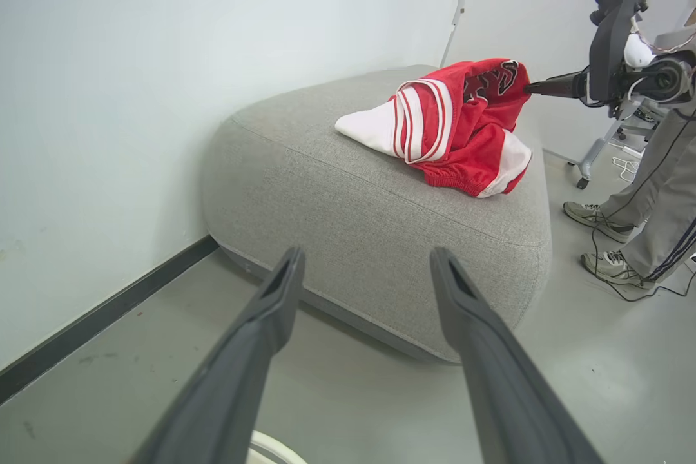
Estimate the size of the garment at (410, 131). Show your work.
Actual size ≈ 23.0 cm
Endpoints: (345, 134), (514, 127)
Apparent size = √((514 − 345)² + (134 − 127)²) = 169 px
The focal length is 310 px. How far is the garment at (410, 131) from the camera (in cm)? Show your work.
Depth = focal length × actual size ÷ apparent size = 310 × 23.0 ÷ 169 = 42.2 cm
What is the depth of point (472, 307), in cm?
10.7
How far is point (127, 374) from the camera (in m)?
0.45
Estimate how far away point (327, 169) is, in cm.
42.7
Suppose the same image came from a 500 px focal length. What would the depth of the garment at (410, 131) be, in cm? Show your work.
Depth = focal length × actual size ÷ apparent size = 500 × 23.0 ÷ 169 = 68.0 cm
